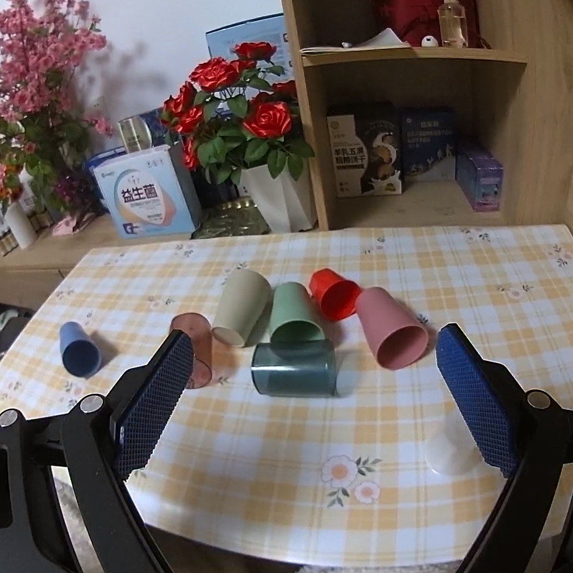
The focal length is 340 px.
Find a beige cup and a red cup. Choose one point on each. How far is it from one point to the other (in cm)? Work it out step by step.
Beige cup: pixel (242, 306), depth ~ 46.8 cm
Red cup: pixel (334, 293), depth ~ 48.6 cm
Gap in the image plane ~ 13.4 cm
Depth gap = 48.6 - 46.8 = 1.8 cm
Total distance = sqrt(gap in the image plane**2 + depth gap**2) = sqrt(13.4**2 + 1.8**2) = 13.5 cm
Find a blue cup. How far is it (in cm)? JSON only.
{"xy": [78, 350], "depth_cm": 45.6}
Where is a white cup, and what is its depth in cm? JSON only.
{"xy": [450, 450], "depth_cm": 29.0}
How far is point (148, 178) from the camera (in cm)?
78.0
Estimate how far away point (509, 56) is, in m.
0.447
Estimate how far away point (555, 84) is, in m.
0.445
